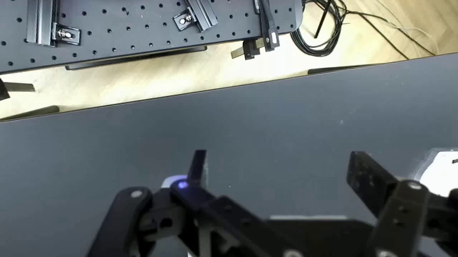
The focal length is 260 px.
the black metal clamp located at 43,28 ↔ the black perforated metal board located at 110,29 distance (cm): 8.2
